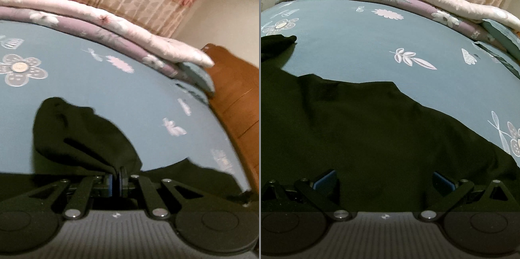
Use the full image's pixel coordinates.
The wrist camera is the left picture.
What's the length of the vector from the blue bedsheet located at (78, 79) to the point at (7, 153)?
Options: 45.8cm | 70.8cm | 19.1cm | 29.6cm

29.6cm

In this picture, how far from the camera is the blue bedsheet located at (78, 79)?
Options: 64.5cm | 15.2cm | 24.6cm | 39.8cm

39.8cm

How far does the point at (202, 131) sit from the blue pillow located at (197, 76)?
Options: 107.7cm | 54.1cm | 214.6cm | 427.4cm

54.1cm

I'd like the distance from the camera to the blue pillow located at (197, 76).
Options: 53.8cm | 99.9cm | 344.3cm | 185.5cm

99.9cm

